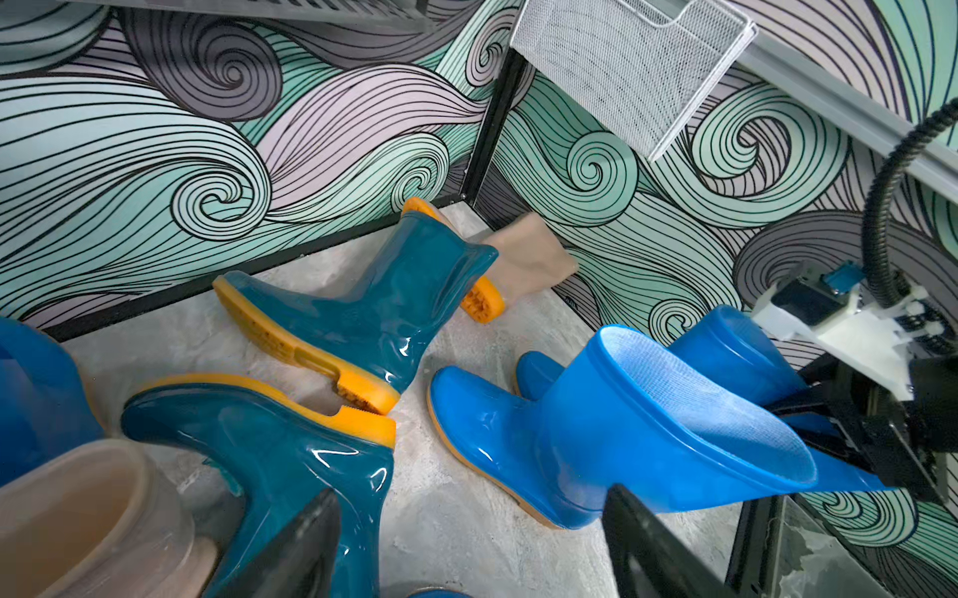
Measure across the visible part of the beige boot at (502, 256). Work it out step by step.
Real size ≈ 12.3 cm
Edge pixels: (490, 235), (525, 294)
Apparent size = sqrt((525 - 490)^2 + (294 - 235)^2) = 69 px
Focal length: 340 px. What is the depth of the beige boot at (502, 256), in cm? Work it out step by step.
Depth = focal length * real size / apparent size = 340 * 12.3 / 69 = 60.6 cm
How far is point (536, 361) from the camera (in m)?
0.502
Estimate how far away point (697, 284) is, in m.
0.566
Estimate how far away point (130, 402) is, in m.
0.284
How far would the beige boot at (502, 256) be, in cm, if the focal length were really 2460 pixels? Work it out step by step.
Depth = focal length * real size / apparent size = 2460 * 12.3 / 69 = 438.5 cm
